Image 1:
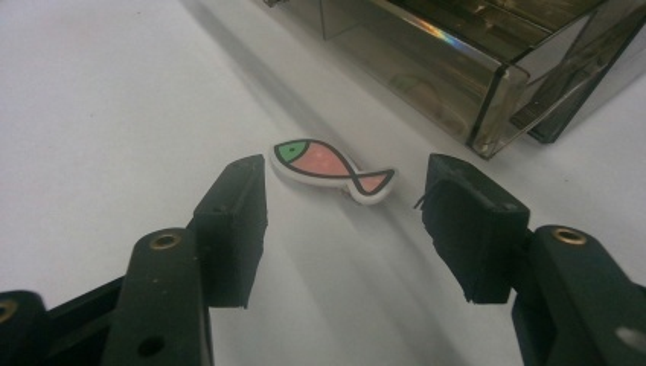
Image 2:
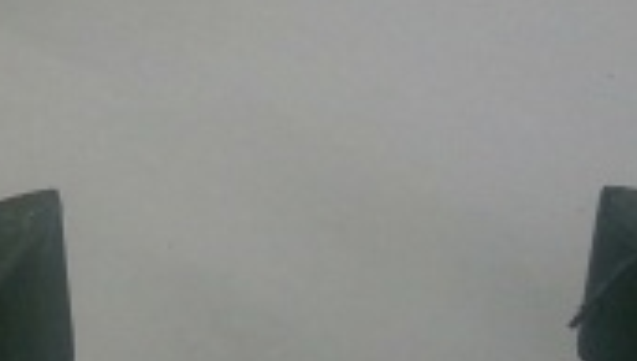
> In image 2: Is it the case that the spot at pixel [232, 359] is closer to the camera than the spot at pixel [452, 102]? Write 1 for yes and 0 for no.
1
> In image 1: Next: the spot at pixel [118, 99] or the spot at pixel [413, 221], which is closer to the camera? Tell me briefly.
Going with the spot at pixel [413, 221].
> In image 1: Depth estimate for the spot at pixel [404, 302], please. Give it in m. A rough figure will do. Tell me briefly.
About 0.11 meters from the camera.
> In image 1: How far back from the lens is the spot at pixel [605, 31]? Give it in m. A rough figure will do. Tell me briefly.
Around 0.10 meters.
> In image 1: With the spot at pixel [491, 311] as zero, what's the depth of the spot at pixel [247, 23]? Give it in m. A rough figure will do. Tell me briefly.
It's 0.10 meters farther away.
